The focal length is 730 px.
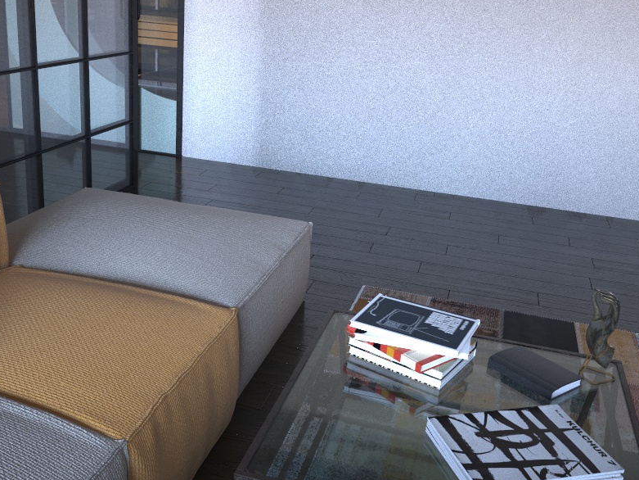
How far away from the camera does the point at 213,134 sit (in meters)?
5.03

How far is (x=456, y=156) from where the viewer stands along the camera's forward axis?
15.3ft

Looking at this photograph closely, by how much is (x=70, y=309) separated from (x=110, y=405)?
413mm

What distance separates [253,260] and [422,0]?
8.67ft

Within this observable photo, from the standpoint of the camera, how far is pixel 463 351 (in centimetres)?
167

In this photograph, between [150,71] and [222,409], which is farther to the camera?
[150,71]

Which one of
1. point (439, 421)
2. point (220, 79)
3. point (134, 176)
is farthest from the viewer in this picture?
point (220, 79)

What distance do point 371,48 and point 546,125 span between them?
118cm

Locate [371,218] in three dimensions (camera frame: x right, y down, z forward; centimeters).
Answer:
(29, -12, 414)

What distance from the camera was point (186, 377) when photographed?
68.4 inches

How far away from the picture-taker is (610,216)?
455cm

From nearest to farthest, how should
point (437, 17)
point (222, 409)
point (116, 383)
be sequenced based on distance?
point (116, 383) → point (222, 409) → point (437, 17)

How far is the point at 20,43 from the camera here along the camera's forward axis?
2.98 meters

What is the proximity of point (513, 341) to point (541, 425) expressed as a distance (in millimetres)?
429

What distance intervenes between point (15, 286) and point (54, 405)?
624mm

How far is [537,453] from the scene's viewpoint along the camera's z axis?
1.41m

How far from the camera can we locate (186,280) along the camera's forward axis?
7.30 feet

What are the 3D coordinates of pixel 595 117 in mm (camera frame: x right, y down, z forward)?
(1650, -733, 4394)

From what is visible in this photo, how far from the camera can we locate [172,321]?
75.3 inches

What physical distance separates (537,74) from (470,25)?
496 millimetres

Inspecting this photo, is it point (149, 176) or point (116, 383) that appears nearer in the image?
point (116, 383)

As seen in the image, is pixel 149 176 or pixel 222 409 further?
pixel 149 176

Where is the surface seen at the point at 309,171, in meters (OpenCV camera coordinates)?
(-0.07, -0.47, 4.94)
